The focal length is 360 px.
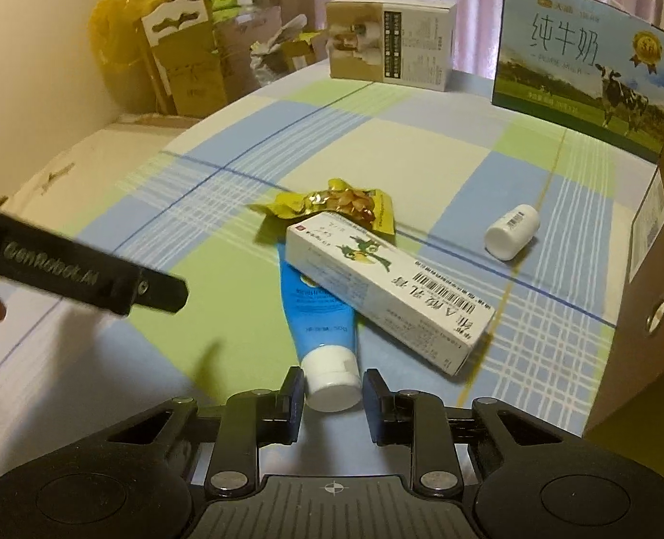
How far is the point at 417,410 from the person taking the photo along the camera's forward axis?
84 mm

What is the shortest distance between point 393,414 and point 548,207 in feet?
0.91

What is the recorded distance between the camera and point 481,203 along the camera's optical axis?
0.29 m

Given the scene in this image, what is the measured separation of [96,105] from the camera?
122.8cm

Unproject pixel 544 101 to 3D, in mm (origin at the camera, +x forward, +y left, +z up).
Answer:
(390, -290, 236)

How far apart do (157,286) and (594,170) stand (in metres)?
0.44

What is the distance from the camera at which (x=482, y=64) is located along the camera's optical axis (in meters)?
1.18

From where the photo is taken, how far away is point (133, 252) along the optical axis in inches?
10.70

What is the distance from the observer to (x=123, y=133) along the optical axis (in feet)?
3.92

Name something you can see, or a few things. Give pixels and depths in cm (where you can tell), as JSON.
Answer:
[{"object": "white cap", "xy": [332, 382], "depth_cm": 13.7}, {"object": "white-and-tan box", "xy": [392, 42], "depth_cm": 43.8}, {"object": "yellow snack bag", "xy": [339, 205]}, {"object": "small white bottle", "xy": [512, 231], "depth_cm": 22.2}, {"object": "brown cardboard box", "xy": [660, 296]}, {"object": "long white box", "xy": [383, 286], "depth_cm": 18.4}]

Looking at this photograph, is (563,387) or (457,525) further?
(563,387)

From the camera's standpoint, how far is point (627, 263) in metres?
0.23

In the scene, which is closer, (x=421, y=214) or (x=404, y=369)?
(x=404, y=369)

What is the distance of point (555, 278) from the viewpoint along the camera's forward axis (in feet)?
0.74

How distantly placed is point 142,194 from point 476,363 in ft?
1.13

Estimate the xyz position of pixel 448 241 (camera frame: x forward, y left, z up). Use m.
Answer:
(0.256, -0.086, 0.022)

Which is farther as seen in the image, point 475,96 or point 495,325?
point 475,96

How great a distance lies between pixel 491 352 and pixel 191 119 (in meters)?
1.24
